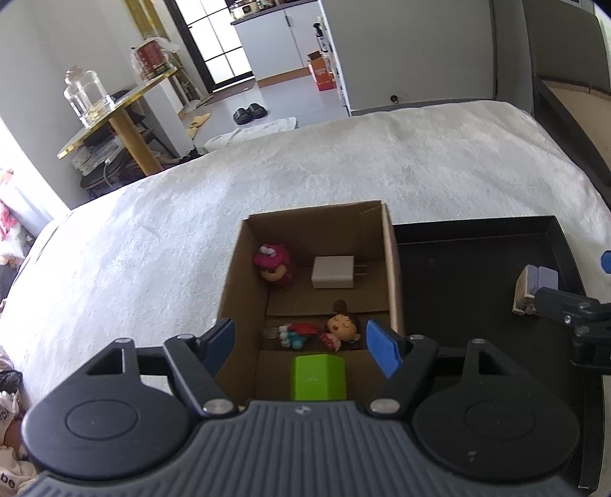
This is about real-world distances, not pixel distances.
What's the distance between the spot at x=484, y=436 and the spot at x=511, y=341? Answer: About 27 centimetres
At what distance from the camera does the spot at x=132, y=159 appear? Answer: About 125 centimetres
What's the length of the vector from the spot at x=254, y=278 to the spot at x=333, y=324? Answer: About 10 centimetres
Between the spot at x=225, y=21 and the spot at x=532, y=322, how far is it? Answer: About 330 centimetres
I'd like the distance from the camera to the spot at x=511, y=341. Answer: About 23 centimetres
